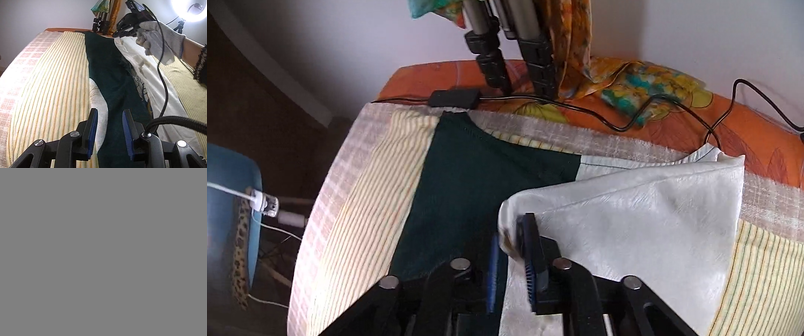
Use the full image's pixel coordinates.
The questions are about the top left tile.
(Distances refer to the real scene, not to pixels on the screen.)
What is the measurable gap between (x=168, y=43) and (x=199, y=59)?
9.0cm

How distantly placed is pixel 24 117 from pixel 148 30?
0.35 meters

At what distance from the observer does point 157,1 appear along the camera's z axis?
446 millimetres

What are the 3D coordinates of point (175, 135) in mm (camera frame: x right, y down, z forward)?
(152, 111, 204)

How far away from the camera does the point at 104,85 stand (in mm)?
278

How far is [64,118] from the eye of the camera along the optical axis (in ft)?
0.66

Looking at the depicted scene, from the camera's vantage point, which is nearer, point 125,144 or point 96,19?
point 125,144

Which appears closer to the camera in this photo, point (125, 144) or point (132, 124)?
point (132, 124)

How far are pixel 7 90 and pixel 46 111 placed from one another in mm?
127

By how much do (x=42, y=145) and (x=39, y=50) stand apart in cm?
36.8

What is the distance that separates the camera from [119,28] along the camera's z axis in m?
0.35

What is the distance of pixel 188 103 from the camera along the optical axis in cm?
28.8

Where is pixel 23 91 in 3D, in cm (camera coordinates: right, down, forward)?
(-17.9, 1.7, 22.5)

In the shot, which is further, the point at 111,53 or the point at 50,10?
the point at 50,10

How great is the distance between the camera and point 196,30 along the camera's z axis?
1.762ft

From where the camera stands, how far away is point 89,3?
468 millimetres

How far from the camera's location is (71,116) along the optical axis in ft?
0.68
